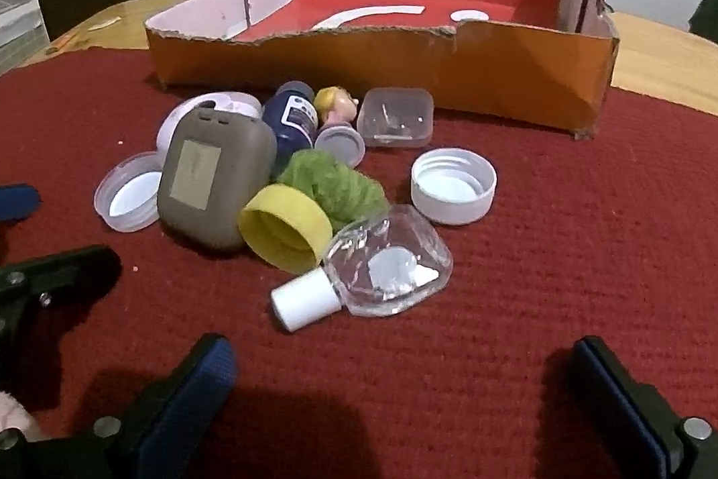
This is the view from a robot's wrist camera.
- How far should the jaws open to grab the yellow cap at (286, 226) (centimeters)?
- Roughly 2.7 centimeters.
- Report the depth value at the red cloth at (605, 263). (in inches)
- 5.4 inches or so.
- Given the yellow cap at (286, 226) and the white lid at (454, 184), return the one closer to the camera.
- Closer: the yellow cap
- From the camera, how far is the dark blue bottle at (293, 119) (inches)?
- Somewhere near 6.2 inches.
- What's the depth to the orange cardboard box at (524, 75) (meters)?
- Looks like 0.171 meters.
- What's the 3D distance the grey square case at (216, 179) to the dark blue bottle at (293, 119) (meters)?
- They're about 0.044 meters apart.
